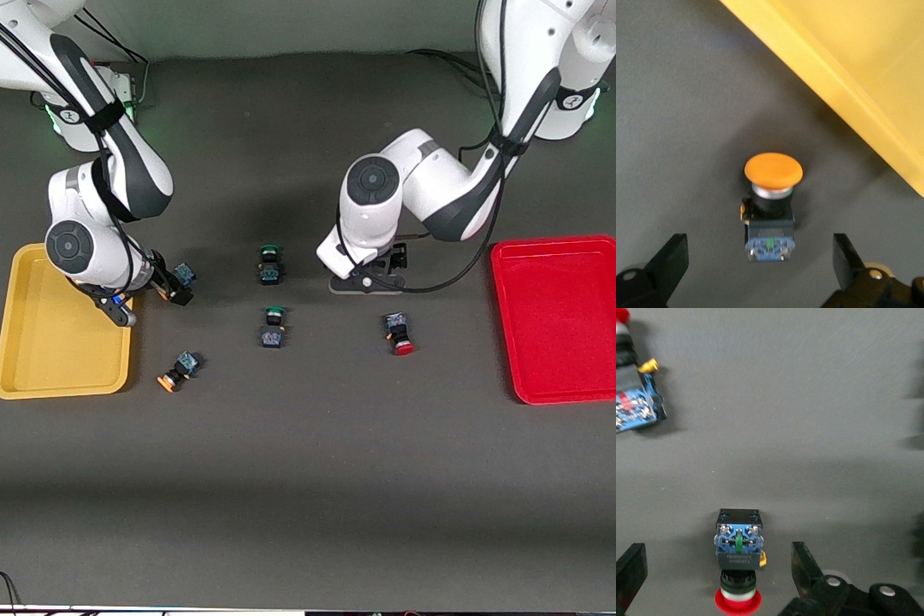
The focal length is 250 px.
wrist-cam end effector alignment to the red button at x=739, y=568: Right: 13 mm and down: 18 mm.
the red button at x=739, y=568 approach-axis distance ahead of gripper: 22 mm.
